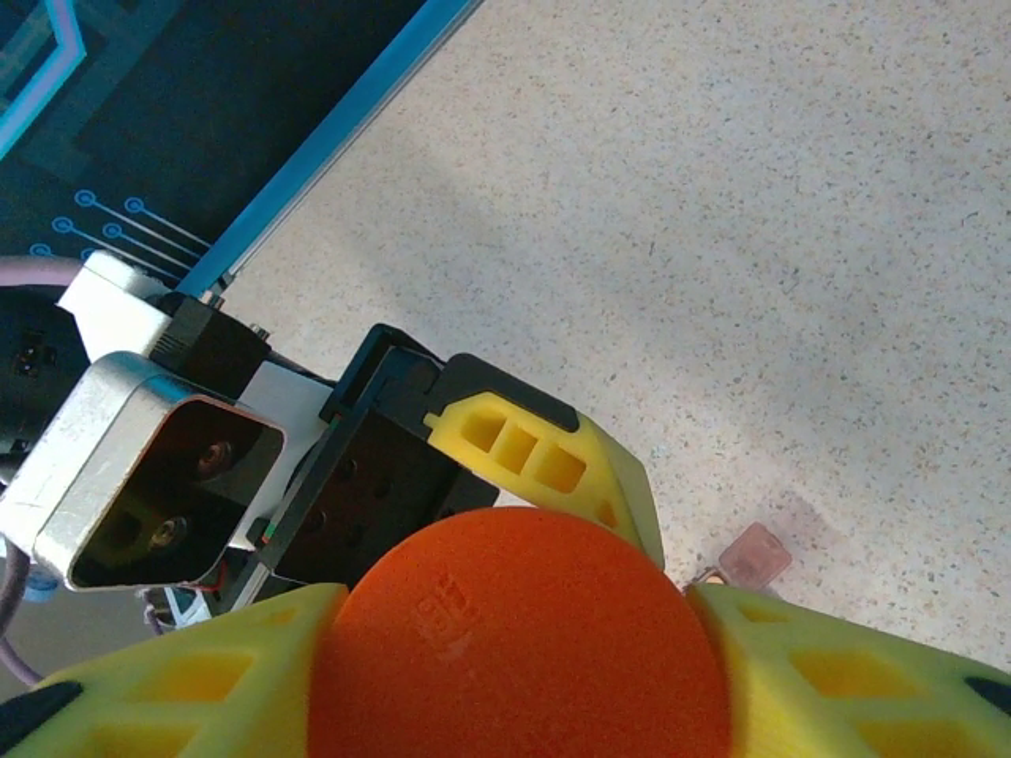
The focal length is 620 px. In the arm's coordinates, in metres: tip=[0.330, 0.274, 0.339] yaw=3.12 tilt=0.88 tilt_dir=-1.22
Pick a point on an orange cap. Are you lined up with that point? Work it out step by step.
Orange cap: pixel (514, 632)
Where the gripper would land if lowered straight down: (517, 614)
Offset right in the image ~ 0.008 m
Offset up in the image ~ -0.002 m
Image right, in the arm's axes = (cos(yaw), sin(yaw)) = (cos(3.12), sin(3.12)) = (-1.000, 0.022)
Image up, in the arm's axes = (-sin(yaw), cos(yaw)) = (-0.022, -1.000)
Move = offset right * image right + offset up * image up = 0.008 * (-1.000, 0.022) + (-0.002) * (-0.022, -1.000) = (-0.008, 0.002) m
Goal = tip + move = (0.330, 0.274) + (-0.008, 0.002) = (0.322, 0.276) m
Distance to move = sqrt((-0.008)**2 + 0.002**2) = 0.008 m
Lined up (within 0.02 m)? 0.008 < 0.02, so yes
